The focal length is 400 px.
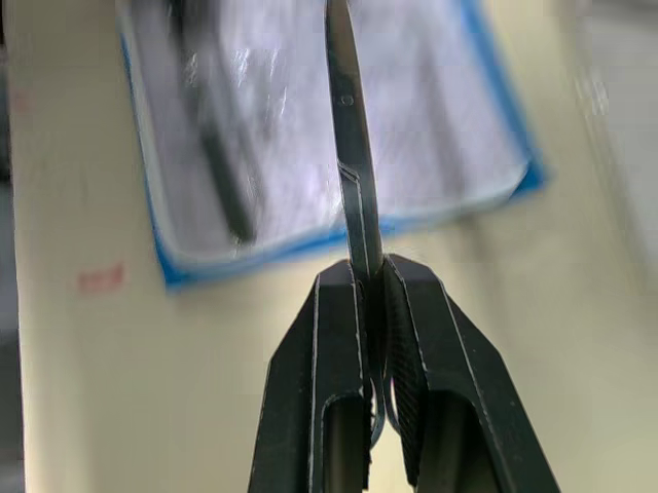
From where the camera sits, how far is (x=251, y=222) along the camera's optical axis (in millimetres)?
182

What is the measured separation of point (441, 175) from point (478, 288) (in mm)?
55

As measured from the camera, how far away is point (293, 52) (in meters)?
0.197

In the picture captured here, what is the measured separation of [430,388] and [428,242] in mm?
131

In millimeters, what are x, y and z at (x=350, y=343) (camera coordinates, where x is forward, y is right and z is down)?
(65, 4, 16)

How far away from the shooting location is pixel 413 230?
18.4 centimetres

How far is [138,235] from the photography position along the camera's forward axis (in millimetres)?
182

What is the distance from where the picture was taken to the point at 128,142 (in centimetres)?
18.8

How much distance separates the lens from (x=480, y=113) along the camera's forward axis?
0.196 m

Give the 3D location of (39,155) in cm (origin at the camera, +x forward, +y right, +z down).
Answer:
(18.6, -13.4, -4.1)

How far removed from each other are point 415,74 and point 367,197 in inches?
5.10

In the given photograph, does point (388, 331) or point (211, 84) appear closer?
point (388, 331)

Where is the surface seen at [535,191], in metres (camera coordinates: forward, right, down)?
(0.191, 0.101, -0.025)

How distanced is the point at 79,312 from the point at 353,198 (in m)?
0.146

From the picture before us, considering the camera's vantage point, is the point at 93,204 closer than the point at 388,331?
No

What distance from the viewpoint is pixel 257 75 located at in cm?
19.4

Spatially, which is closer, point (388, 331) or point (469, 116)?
point (388, 331)

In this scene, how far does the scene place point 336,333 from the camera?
0.219ft

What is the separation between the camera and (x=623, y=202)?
196 mm

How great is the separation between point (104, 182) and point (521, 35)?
0.726ft

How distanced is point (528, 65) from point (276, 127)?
13.4 cm
